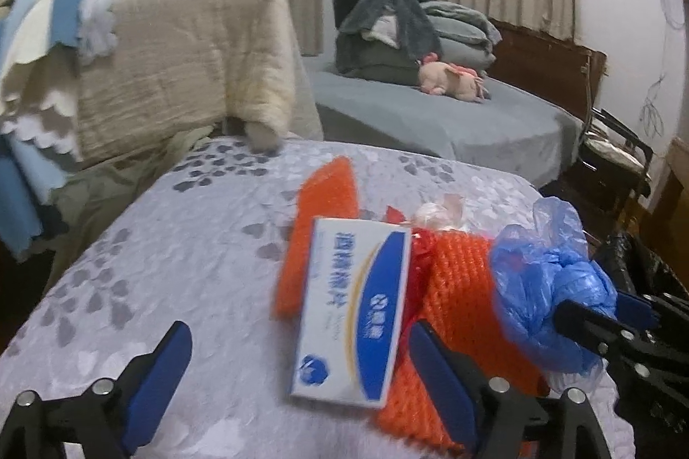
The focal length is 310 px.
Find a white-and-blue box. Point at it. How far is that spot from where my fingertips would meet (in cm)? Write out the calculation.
Where the fingertips would meet: pixel (299, 318), depth ≈ 13.1 cm
White-and-blue box: pixel (356, 278), depth ≈ 16.1 cm
Forward = object depth − fingertip depth = 16.1 − 13.1 = 3.0 cm
Right of the fingertips ≈ 3.0 cm
Down from the fingertips ≈ -1.4 cm
Distance = √(forward² + right² + down²) = √(3.0² + 3.0² + (-1.4)²) = 4.5 cm
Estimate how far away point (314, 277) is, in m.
0.166
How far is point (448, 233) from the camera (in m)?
0.206
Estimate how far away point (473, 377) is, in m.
0.072
